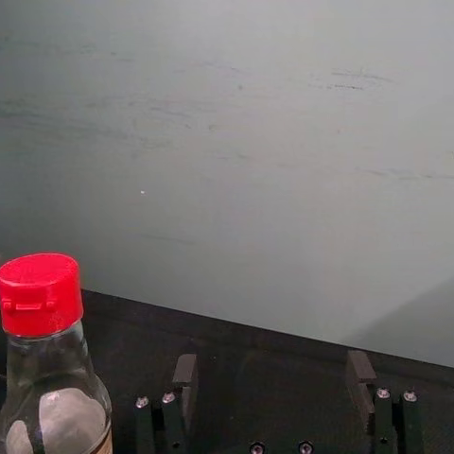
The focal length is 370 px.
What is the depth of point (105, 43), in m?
0.633
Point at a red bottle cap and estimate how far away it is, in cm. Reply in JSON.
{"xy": [37, 284], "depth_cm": 14.0}
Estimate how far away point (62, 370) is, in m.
0.158
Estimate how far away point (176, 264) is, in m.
0.748
